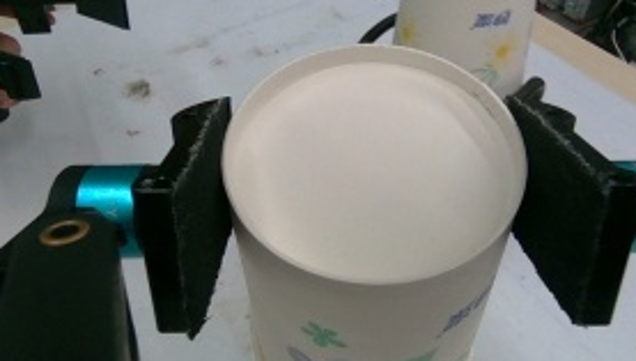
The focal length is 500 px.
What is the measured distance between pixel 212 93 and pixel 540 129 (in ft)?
1.212

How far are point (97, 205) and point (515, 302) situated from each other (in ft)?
0.887

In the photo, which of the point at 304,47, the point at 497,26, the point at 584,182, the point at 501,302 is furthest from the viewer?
the point at 304,47

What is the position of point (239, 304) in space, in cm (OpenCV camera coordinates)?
(-4.6, 7.3, 30.0)

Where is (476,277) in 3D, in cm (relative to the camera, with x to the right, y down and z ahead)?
(2.8, 1.7, 8.7)

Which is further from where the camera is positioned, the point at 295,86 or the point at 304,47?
the point at 304,47

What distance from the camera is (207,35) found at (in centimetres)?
48.8

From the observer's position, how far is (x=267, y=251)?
0.084m

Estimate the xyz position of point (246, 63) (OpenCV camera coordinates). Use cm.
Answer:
(-6.5, -10.8, 45.6)

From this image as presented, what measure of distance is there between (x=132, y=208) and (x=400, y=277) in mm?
44

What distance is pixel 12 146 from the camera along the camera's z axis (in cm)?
39.6

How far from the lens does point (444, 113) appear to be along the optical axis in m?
0.096

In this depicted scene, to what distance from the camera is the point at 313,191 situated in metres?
0.089

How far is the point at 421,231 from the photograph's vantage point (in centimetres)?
8.4

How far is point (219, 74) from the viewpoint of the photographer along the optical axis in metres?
0.447

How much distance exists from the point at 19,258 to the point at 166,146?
33.6 cm

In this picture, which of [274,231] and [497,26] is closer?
[274,231]

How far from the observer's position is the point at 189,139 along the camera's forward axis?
8.8cm

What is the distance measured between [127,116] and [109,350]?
392mm

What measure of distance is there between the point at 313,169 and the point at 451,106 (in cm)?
3.0

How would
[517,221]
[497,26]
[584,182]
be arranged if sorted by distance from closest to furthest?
1. [584,182]
2. [517,221]
3. [497,26]

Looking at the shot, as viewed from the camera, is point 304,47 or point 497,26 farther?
point 304,47

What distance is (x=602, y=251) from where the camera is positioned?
0.077 meters
